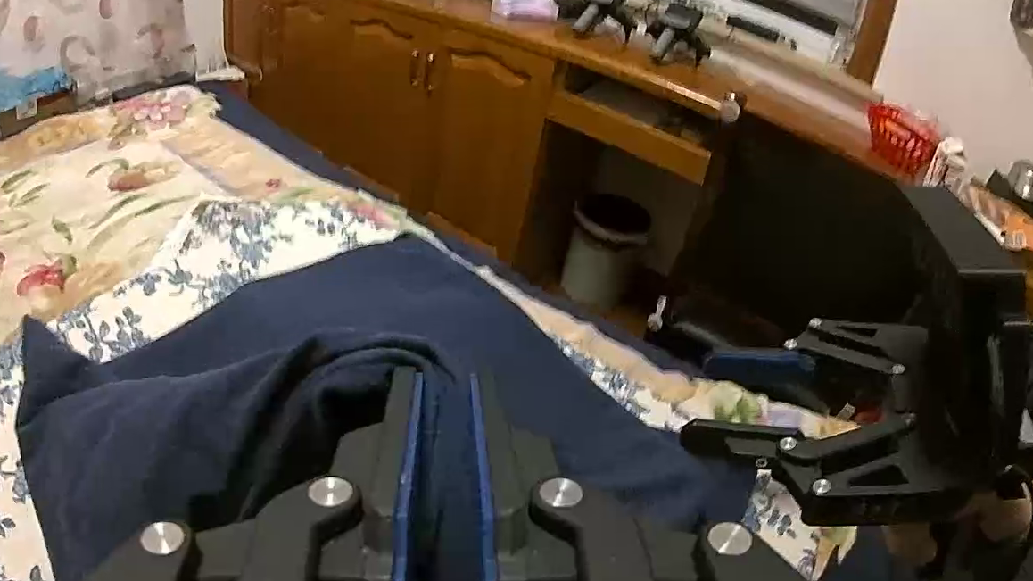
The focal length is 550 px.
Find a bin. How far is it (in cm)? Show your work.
Position in the image: (604, 250)
Opposite edges: (567, 246), (639, 261)
Apparent span = √((639 − 567)² + (261 − 246)²) = 74 px
Actual span ≈ 21.2 cm
Depth = focal length × actual span ÷ apparent span = 550 × 21.2 ÷ 74 = 157.6 cm
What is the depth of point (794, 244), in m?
0.704
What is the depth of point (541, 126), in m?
1.260
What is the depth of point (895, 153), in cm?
84.9
